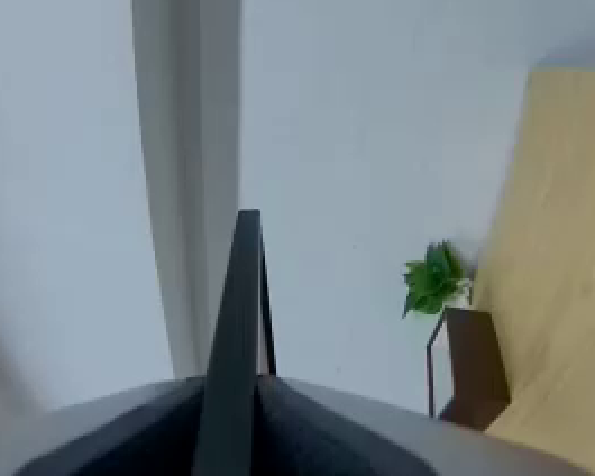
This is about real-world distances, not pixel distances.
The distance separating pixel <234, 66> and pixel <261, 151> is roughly 213 millimeters.
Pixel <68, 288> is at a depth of 1052 millimeters.
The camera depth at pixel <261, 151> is 804 millimeters.
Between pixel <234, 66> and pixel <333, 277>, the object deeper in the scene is pixel <333, 277>.
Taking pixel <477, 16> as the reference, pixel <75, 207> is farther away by 279 millimeters.
